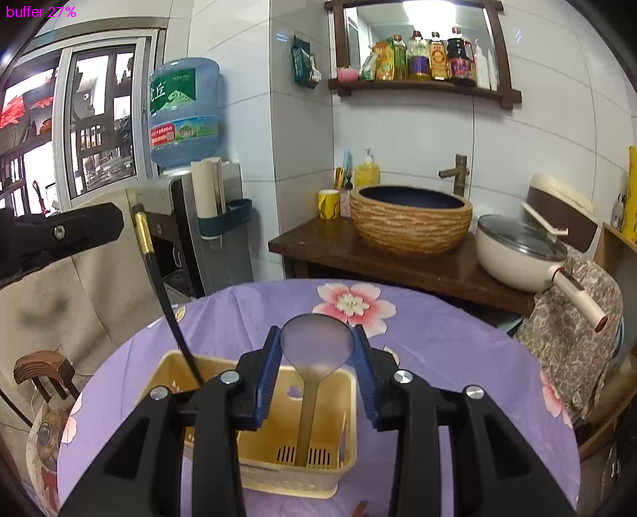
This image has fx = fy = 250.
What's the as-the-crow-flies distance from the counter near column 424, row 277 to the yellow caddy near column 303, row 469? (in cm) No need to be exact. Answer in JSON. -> {"value_cm": 52}
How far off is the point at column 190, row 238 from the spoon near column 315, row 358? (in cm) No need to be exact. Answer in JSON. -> {"value_cm": 69}
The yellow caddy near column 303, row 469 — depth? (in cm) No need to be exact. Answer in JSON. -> {"value_cm": 9}
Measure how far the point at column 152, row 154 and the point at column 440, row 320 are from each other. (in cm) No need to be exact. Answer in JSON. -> {"value_cm": 94}
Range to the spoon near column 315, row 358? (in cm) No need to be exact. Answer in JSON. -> {"value_cm": 11}
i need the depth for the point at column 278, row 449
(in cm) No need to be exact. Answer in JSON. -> {"value_cm": 19}
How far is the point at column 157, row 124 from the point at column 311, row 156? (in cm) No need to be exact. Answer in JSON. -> {"value_cm": 57}
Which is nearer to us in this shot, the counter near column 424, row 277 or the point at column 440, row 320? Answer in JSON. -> {"value": "point at column 440, row 320"}
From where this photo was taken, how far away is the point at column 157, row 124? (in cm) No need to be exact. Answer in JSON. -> {"value_cm": 54}
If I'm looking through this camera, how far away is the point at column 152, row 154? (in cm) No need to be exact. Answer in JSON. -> {"value_cm": 62}
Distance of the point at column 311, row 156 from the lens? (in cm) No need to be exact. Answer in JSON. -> {"value_cm": 85}
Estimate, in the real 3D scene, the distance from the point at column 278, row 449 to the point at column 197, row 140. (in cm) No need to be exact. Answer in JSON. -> {"value_cm": 80}
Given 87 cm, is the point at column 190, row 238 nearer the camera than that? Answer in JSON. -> {"value": true}
